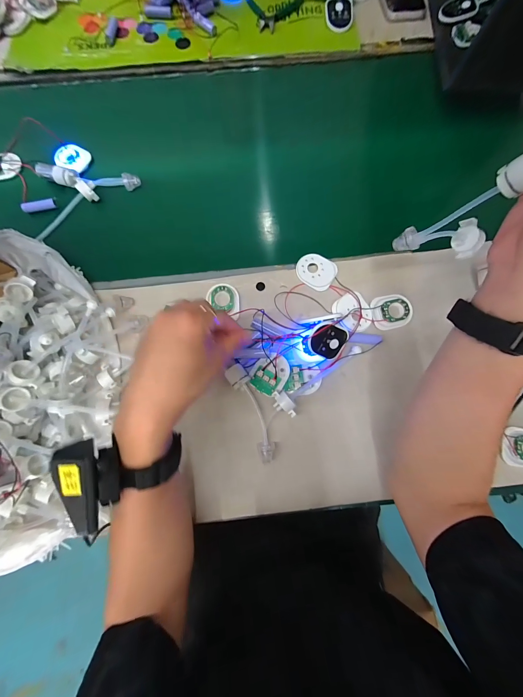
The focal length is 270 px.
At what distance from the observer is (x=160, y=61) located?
1.625 feet

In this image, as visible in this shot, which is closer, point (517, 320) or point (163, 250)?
point (517, 320)

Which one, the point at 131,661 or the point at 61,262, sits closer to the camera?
the point at 131,661

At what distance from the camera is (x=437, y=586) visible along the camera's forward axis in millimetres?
247

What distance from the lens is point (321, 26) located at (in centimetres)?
49.9

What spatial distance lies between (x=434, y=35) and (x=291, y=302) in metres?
0.59

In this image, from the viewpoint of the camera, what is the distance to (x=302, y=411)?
36.5 cm

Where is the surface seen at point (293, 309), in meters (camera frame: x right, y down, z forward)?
(0.046, -0.057, 0.386)

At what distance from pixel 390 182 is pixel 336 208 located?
0.17 m

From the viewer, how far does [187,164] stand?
0.61m

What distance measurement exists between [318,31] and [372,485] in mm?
790

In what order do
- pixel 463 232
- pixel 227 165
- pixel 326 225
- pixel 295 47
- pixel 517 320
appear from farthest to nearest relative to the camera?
pixel 326 225
pixel 227 165
pixel 295 47
pixel 463 232
pixel 517 320

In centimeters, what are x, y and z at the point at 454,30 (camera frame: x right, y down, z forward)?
(34.4, -56.7, 47.3)

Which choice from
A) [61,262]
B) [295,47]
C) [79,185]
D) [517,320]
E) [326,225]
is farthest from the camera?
[326,225]

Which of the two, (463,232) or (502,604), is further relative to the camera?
(463,232)

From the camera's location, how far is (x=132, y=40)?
49.9 cm

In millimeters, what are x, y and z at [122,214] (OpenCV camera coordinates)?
(-287, -278, 549)

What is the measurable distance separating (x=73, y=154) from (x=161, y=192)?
0.18 meters

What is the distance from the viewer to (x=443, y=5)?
49.6cm

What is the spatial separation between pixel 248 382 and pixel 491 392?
256mm

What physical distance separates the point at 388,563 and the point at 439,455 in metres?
0.42

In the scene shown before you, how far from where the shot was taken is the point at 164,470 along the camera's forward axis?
0.23m

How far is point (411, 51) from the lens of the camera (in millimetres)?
508
